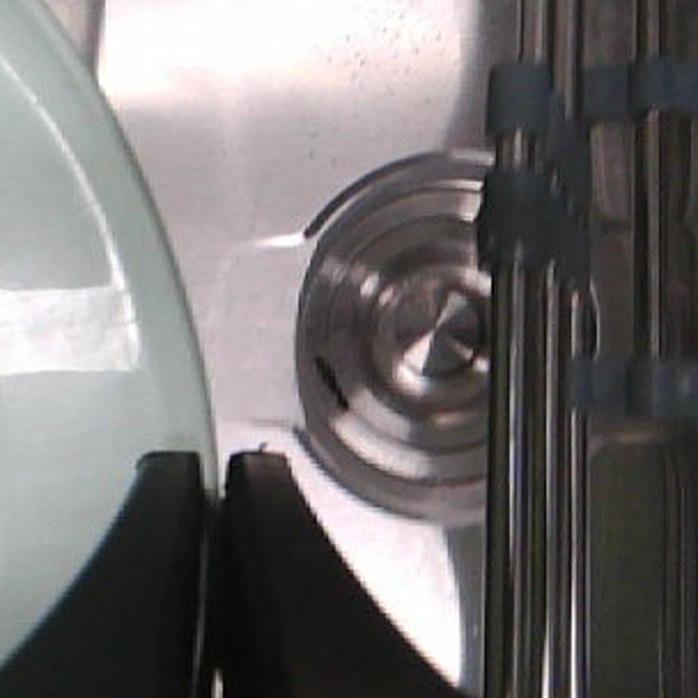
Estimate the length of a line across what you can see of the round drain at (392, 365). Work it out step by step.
Actual size ≈ 13.2 cm
Endpoints: (392, 166), (392, 510)
Apparent size = 510 − 166 = 344 px
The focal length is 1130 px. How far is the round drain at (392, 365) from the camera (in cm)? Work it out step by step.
Depth = focal length × actual size / apparent size = 1130 × 13.2 / 344 = 43.4 cm
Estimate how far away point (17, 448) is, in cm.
15.8
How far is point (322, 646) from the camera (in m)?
0.080
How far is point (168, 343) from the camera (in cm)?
14.8
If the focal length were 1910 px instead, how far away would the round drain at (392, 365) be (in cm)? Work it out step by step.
Depth = focal length × actual size / apparent size = 1910 × 13.2 / 344 = 73.3 cm
